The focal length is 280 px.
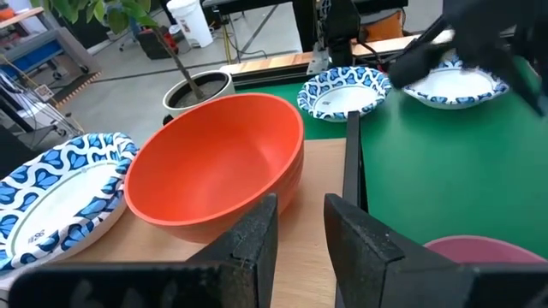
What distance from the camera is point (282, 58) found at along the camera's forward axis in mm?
846

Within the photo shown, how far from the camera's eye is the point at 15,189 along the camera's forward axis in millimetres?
317

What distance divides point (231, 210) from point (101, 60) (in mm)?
5711

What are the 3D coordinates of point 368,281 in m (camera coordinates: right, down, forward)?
(0.022, 0.030, 0.067)

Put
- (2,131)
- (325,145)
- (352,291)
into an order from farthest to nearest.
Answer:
(2,131) > (325,145) > (352,291)

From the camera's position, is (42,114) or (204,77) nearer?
(204,77)

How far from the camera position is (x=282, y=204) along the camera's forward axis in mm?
198

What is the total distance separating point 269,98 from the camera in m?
0.25

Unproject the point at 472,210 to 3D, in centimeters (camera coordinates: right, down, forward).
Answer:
(24.9, 6.8, 34.9)

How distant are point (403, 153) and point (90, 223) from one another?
0.43 meters

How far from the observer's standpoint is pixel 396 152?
1.477 ft

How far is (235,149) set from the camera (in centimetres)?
29.0

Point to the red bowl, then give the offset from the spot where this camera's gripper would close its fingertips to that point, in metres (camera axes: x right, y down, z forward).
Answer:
[215,167], offset (-0.073, -0.008, 0.177)

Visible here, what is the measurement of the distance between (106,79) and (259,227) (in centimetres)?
469.2

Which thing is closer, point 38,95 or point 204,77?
point 204,77

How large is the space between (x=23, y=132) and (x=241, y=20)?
3020 mm

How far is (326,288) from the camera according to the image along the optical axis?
0.621 feet

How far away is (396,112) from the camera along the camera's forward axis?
522 millimetres
